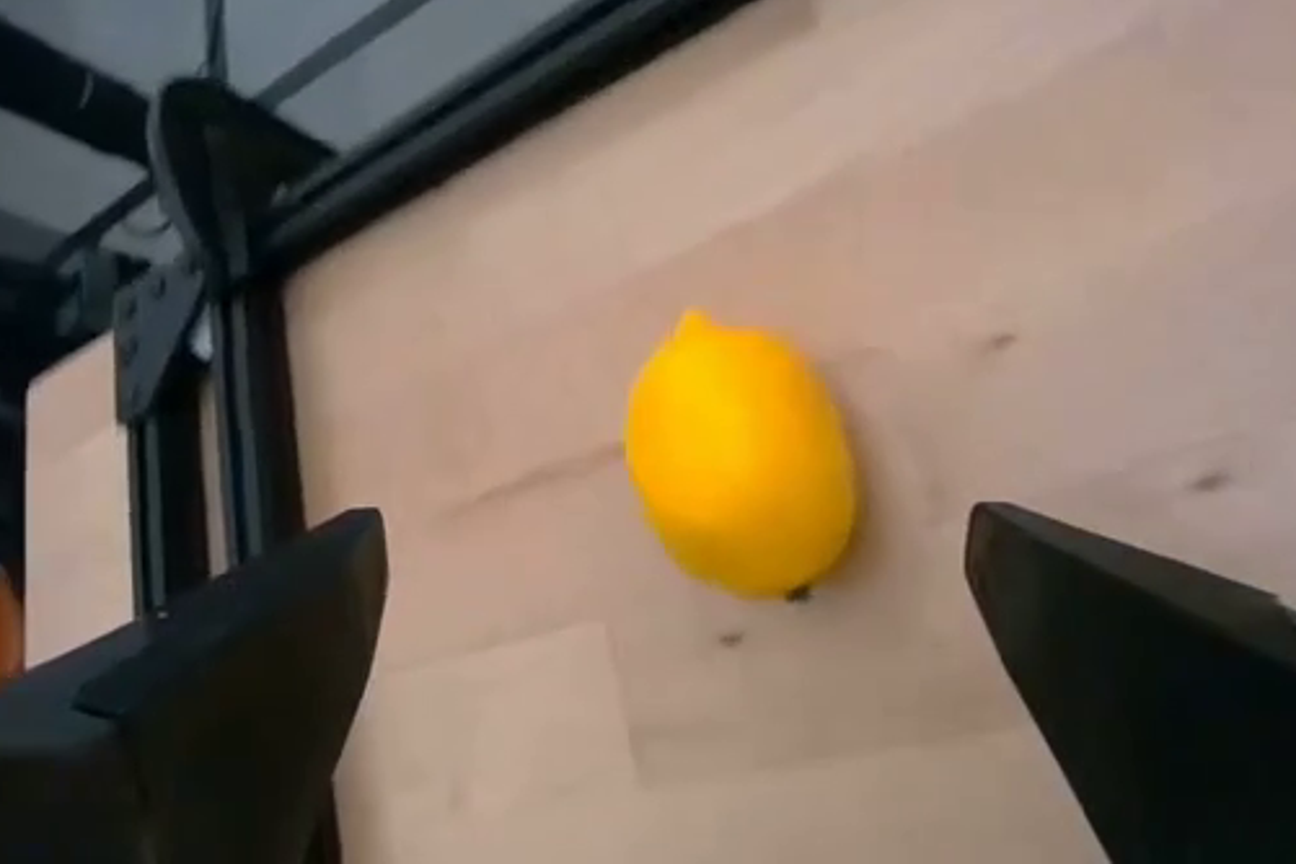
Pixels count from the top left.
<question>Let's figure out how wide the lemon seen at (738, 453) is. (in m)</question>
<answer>0.048 m.</answer>
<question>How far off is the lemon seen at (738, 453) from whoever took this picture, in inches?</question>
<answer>7.1 in.</answer>
